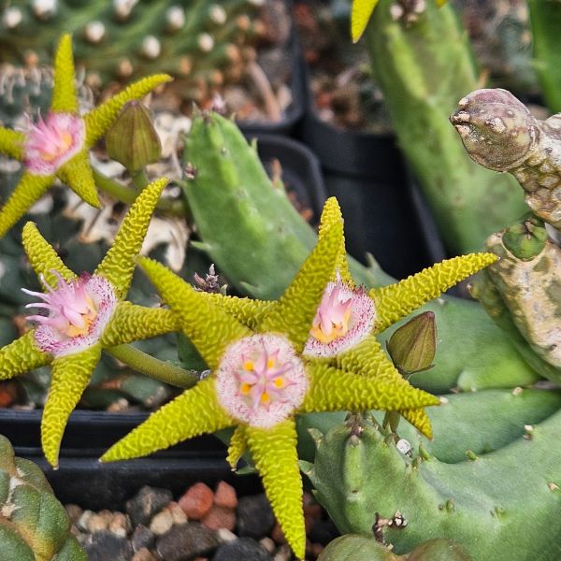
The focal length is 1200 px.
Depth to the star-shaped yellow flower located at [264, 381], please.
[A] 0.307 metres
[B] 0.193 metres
[B]
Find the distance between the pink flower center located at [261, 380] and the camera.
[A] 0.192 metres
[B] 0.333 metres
[A]
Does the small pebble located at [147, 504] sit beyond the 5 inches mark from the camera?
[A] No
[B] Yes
[B]
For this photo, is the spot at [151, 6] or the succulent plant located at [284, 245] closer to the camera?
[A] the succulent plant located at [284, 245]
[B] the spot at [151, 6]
[A]
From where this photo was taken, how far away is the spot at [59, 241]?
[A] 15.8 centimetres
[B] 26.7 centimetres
[B]
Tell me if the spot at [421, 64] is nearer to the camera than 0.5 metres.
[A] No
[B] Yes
[B]
